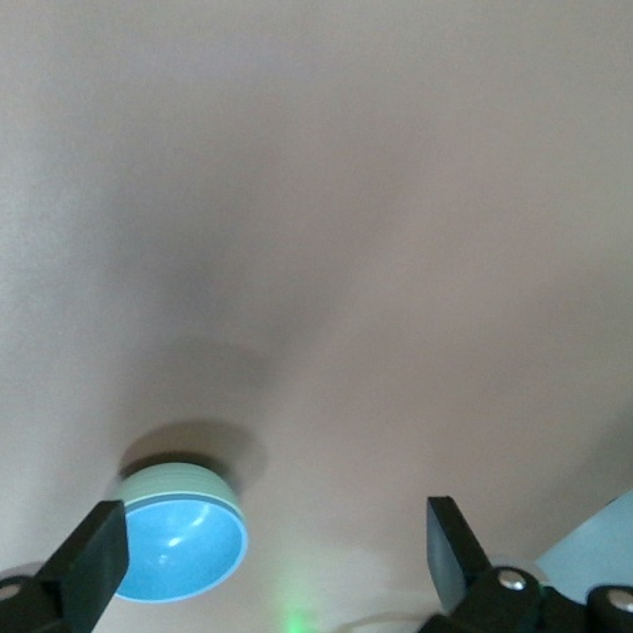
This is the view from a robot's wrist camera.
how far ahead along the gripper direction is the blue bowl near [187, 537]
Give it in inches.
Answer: Still 12.0 inches.
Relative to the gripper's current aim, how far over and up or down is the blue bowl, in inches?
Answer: Shift it 4.2 inches to the left and 7.3 inches down.
